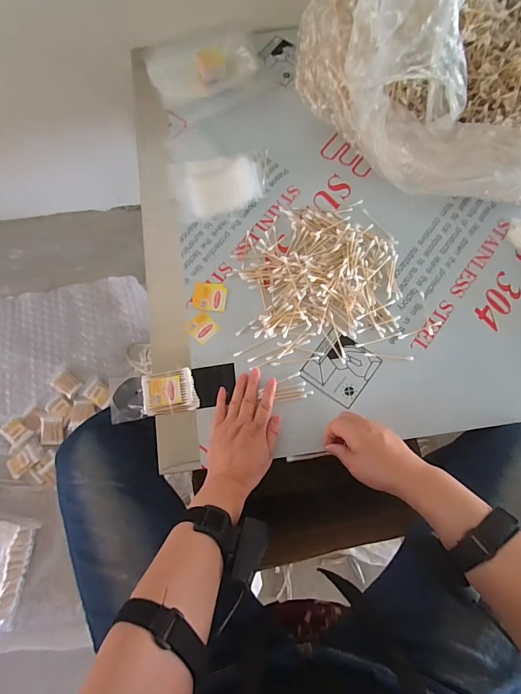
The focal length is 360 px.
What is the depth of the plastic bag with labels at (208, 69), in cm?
67.1
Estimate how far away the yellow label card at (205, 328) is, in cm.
56.4
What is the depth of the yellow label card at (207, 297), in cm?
57.4
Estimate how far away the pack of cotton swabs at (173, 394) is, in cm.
53.2
